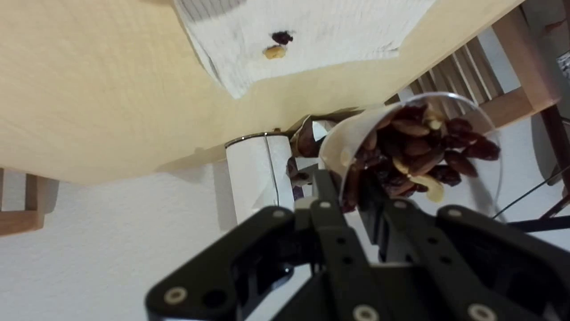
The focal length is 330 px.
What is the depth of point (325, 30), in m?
0.307
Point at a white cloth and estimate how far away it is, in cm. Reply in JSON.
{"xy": [343, 30], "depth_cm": 31.6}
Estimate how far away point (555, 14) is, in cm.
118.4
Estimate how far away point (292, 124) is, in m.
0.739
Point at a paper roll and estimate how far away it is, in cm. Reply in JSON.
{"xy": [258, 155], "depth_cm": 75.5}
